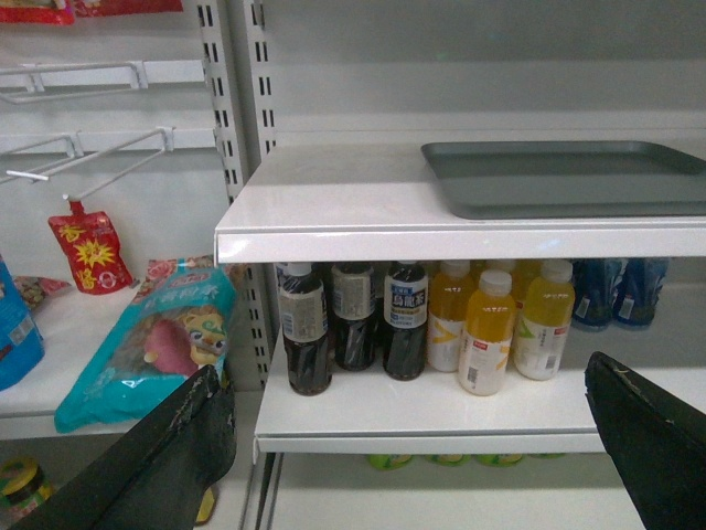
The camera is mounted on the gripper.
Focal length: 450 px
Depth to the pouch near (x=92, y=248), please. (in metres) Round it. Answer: 0.78
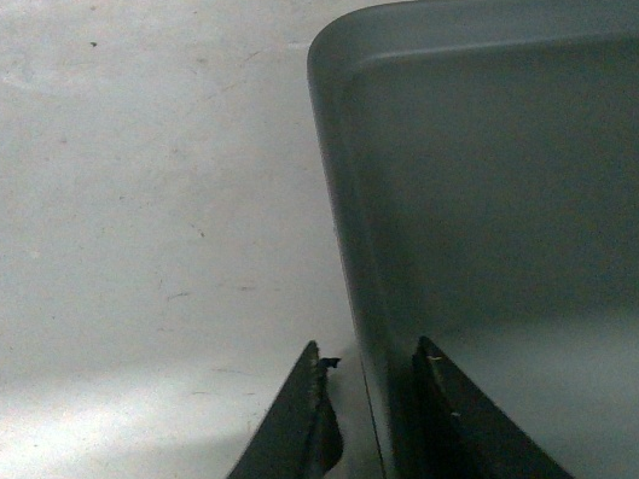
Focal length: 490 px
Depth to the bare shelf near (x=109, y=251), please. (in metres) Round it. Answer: 0.13
